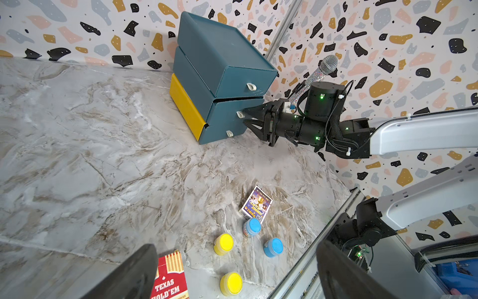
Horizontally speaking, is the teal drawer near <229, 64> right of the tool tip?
No
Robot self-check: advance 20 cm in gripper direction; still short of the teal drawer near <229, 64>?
Yes
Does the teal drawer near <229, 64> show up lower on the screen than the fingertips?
No
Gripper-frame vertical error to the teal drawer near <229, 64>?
Up 8.8 cm
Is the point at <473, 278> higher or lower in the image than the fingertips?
Lower
